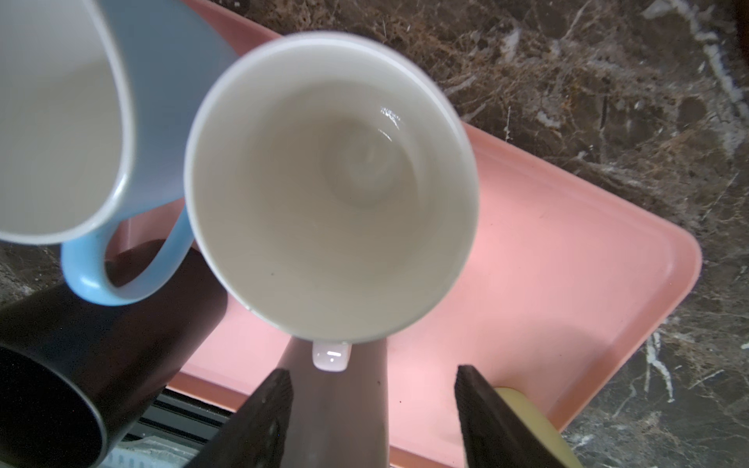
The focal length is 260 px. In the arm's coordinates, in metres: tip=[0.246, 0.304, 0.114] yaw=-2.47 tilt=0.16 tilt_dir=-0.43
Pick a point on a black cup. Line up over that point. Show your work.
Black cup: at (89, 359)
Going straight down, the gripper lands at: (381, 259)
Offset right in the picture ~ -0.124 m
Offset up in the picture ~ -0.009 m
Picture right, in the arm's axes = (cos(yaw), sin(yaw)) = (cos(-2.47), sin(-2.47)) = (-0.783, -0.622)
Picture up, in the arm's axes = (-sin(yaw), cos(yaw)) = (0.622, -0.783)
Move = offset right * picture right + offset up * picture up = -0.124 * (-0.783, -0.622) + (-0.009) * (0.622, -0.783) = (0.091, 0.084) m
New position = tip + move = (0.246, 0.304) + (0.091, 0.084) = (0.337, 0.388) m
Distance to move = sqrt(0.091**2 + 0.084**2) = 0.124 m
Lined up to begin with (within 0.02 m)? 0.124 >= 0.02, so no
